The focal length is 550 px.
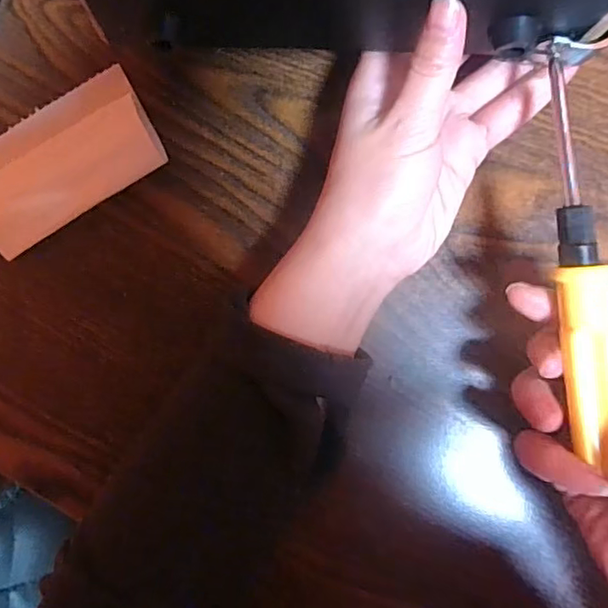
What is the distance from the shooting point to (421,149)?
221mm

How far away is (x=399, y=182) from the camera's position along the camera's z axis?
223mm

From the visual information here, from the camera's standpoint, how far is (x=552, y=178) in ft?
0.93

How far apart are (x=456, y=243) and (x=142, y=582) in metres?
0.21

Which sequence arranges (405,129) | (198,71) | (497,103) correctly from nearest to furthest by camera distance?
(405,129)
(497,103)
(198,71)

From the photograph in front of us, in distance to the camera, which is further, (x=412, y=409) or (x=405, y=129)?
(x=412, y=409)

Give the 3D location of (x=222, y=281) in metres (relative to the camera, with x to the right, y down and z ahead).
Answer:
(-0.043, -0.012, 0.283)

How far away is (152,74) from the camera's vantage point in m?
0.27

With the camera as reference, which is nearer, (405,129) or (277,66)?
(405,129)

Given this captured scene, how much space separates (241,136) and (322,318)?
0.357 ft

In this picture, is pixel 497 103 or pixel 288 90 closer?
pixel 497 103

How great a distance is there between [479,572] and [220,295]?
17.4 cm

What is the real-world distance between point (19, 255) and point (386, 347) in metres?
0.20

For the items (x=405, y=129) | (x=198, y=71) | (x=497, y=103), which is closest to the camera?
(x=405, y=129)

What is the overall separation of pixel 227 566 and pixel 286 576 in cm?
2.9

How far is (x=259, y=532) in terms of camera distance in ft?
0.91

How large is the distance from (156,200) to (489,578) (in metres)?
0.24

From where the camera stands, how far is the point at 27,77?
10.61 inches

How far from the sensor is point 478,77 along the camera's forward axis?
25.0 cm

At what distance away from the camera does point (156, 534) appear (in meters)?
0.26

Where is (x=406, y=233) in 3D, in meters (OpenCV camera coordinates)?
(0.041, -0.030, 0.236)

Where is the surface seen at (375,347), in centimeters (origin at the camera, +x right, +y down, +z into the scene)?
(3.3, 1.9, 29.0)

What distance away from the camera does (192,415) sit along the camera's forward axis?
27.8cm
